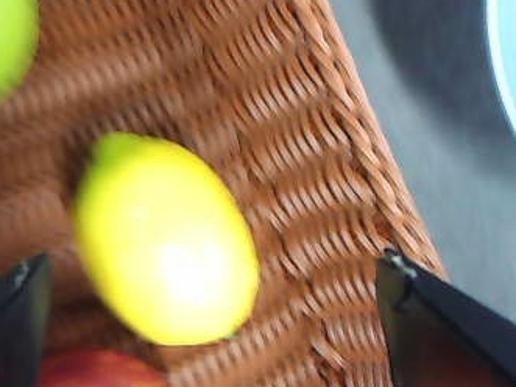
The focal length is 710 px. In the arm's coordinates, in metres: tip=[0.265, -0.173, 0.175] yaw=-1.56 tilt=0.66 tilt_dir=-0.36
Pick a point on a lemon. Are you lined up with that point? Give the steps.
Lemon: pixel (166, 239)
Spot straight below the gripper: (128, 292)
Offset right in the picture ≈ 0.011 m
Offset up in the picture ≈ 0.017 m
Picture right, in the arm's axes = (cos(yaw), sin(yaw)) = (cos(-1.56), sin(-1.56)) = (0.011, -1.000)
Picture up, in the arm's axes = (-sin(yaw), cos(yaw)) = (1.000, 0.011)
Move = offset right × picture right + offset up × picture up = 0.011 × (0.011, -1.000) + 0.017 × (1.000, 0.011) = (0.017, -0.011) m
New position = tip + move = (0.265, -0.173) + (0.017, -0.011) = (0.282, -0.184) m
Distance to move = √(0.017² + (-0.011)²) = 0.02025 m
Lined up (within 0.02 m)? 0.02025 ≥ 0.02, so no
